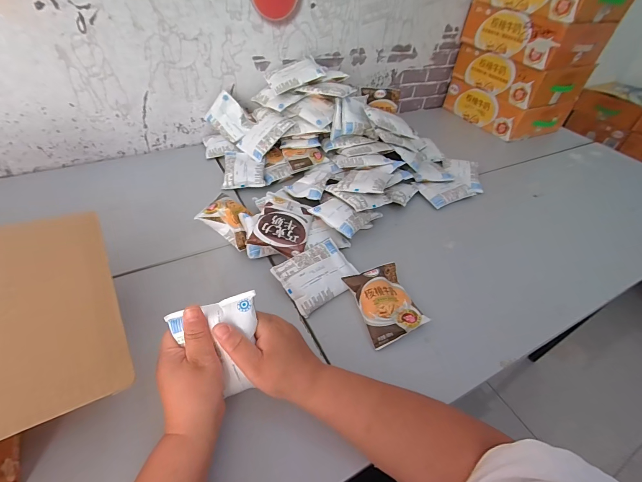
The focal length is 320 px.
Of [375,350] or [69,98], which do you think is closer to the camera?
[375,350]

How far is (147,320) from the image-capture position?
0.44 meters

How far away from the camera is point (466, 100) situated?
1.10 meters

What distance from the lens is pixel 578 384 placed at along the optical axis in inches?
52.53

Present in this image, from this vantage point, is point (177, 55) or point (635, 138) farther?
point (635, 138)

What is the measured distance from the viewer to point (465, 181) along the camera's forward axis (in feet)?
2.55

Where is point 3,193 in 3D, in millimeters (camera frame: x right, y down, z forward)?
(-813, -120, 809)

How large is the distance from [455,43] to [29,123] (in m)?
1.19

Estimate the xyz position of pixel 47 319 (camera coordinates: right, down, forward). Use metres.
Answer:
(-0.289, 0.083, 0.334)

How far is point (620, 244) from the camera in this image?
1005 mm

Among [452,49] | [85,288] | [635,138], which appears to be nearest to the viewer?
[85,288]

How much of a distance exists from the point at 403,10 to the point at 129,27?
0.70 meters

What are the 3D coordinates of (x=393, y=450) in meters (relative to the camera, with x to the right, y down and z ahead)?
(0.075, 0.216, 0.326)

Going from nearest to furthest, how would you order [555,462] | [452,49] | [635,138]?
[555,462], [452,49], [635,138]

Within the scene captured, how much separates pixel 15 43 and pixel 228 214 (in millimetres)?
495

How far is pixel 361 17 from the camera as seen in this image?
33.20 inches

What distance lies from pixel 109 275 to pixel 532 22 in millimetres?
1138

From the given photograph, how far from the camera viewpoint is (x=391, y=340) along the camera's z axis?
0.47 meters

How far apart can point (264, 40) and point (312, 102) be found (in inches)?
7.59

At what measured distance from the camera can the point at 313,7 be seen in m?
0.77

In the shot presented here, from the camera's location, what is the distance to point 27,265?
0.38 metres

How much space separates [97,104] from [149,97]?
0.11 m

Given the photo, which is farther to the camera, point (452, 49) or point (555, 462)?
point (452, 49)
